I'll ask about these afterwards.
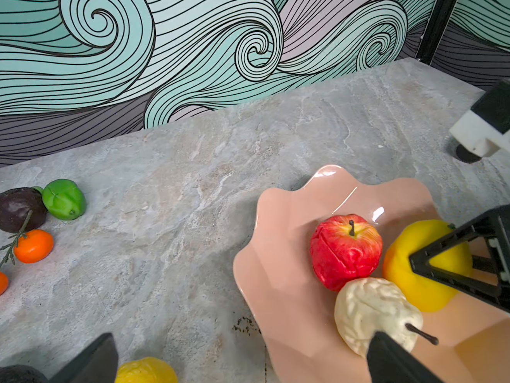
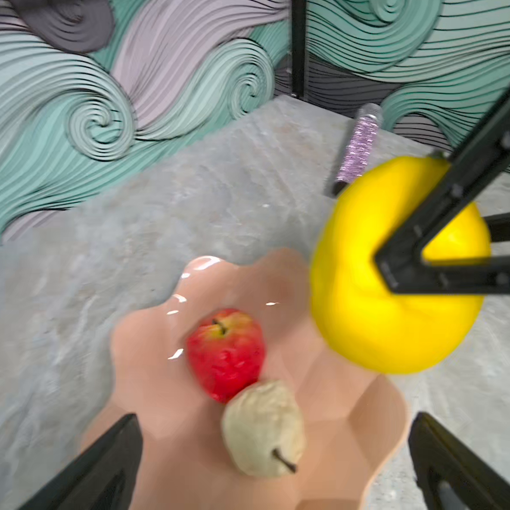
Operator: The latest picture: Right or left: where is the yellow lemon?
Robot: right
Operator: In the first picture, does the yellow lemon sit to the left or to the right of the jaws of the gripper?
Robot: right
